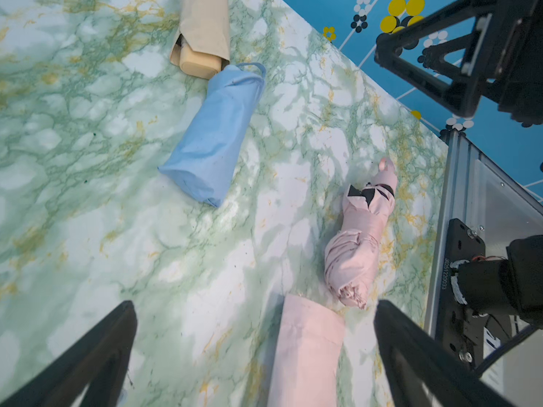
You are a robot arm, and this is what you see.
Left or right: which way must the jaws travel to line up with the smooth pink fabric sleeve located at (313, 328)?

Right.

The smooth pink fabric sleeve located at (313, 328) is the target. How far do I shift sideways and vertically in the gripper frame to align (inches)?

2.4 inches to the right, 5.7 inches down.

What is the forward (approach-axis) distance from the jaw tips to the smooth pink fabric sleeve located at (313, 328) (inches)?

3.4 inches.

